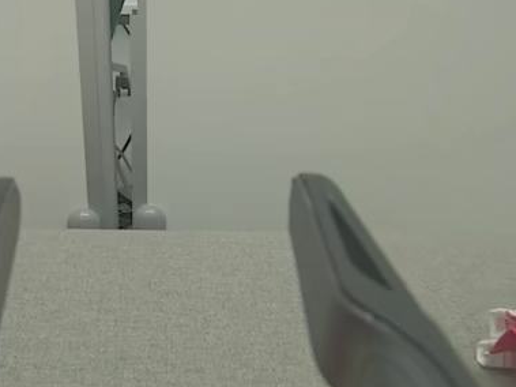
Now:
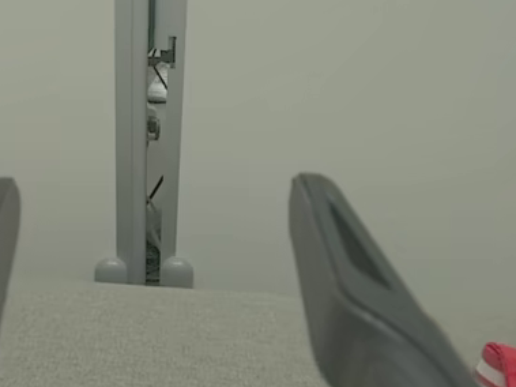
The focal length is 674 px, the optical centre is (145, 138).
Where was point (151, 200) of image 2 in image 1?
[122, 156]
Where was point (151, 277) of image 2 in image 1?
[124, 224]
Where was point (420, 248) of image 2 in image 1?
[387, 185]
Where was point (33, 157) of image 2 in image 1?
out of view
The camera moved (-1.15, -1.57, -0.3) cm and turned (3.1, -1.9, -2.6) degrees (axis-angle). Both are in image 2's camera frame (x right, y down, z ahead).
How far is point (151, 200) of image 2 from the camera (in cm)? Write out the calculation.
In image 1: (122, 156)
Lens distortion: small
Corrected for the turn = (122, 156) rotated by (-3.1, 1.9, 2.6) degrees = (143, 192)
Disparity in x = 143 - 151 = -8 px, too small to triangulate
Depth ≈ 77.6 cm
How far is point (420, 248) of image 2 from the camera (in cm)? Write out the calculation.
In image 1: (387, 185)
Lens distortion: small
Corrected for the turn = (387, 185) rotated by (-3.1, 1.9, 2.6) degrees = (411, 234)
Disparity in y = 234 - 248 = -14 px
Pixels from centre = 234 - 138 = 96 px
Depth = (focal length * move down - pixels from centre * move ahead) / disparity = (674 * (-1.57) - 96 * (-0.3)) / (-14) = (-1058.18 - (-28.8)) / (-14) = -1029.38 / (-14) = 73.5 cm
